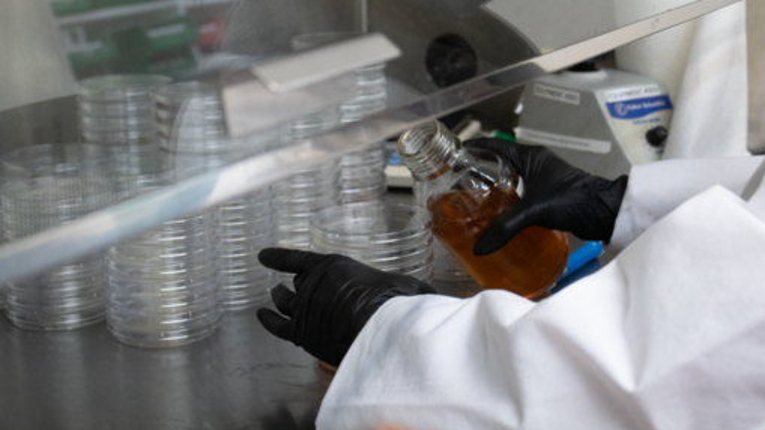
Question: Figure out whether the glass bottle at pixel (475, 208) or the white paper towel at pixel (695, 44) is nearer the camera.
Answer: glass bottle

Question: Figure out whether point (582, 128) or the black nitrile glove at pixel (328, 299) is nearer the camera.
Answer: black nitrile glove at pixel (328, 299)

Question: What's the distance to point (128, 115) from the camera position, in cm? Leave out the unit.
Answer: 73.0

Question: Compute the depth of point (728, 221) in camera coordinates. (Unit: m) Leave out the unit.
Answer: 0.765

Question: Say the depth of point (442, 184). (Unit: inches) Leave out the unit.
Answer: 38.6

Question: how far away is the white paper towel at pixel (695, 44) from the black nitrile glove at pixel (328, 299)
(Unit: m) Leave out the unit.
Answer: 0.544

